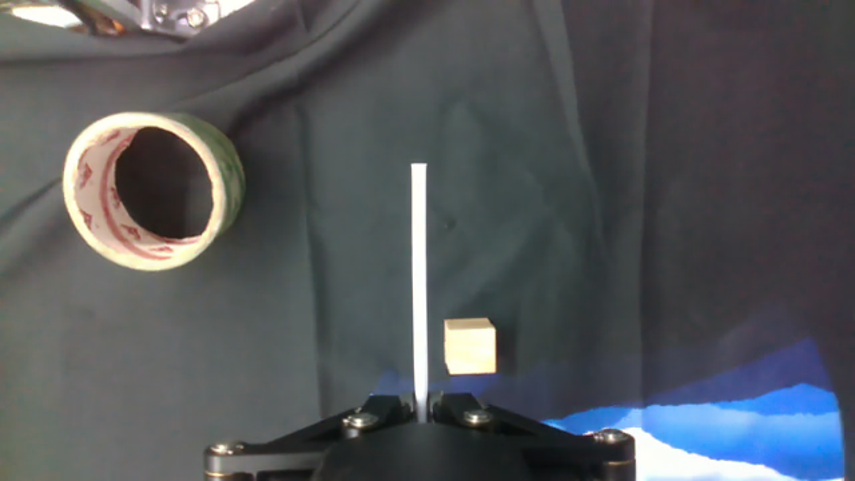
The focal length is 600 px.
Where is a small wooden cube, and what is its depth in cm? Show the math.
Pixel: (470, 333)
Opposite edges: (469, 320), (471, 373)
Size in the image = √((471 - 469)² + (373 - 320)²) = 53 px
Physical size ≈ 3.5 cm
Depth = focal length · physical size / size in the image = 600 · 3.5 / 53 = 39.6 cm
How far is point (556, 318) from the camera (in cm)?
42.0
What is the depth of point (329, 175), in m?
0.399
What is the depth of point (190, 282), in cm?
39.7
